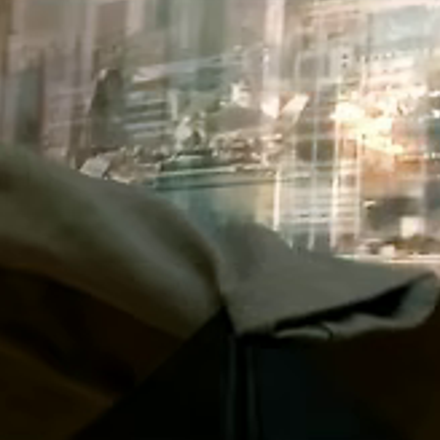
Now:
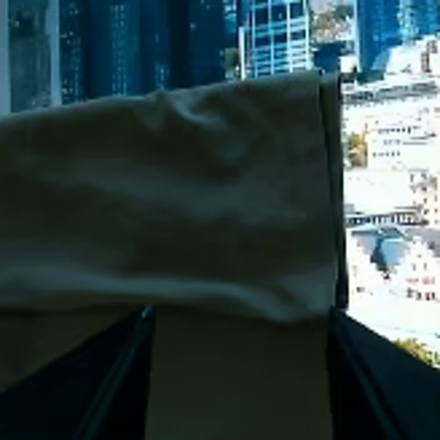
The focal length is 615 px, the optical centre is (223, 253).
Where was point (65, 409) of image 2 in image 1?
on the gripper
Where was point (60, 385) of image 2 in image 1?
on the gripper
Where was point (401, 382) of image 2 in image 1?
on the gripper
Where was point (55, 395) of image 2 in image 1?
on the gripper
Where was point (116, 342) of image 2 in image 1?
on the gripper
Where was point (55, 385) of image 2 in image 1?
on the gripper
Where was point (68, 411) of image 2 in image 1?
on the gripper
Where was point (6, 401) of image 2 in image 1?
on the gripper
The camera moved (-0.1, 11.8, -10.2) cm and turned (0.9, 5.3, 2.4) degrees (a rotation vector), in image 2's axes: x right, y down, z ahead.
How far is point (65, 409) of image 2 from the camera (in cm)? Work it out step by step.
Same point in image 1: it moves with the camera, so can't triangulate
Depth ≈ 14.1 cm
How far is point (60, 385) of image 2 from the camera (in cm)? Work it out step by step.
Same point in image 1: it moves with the camera, so can't triangulate
Depth ≈ 14.7 cm
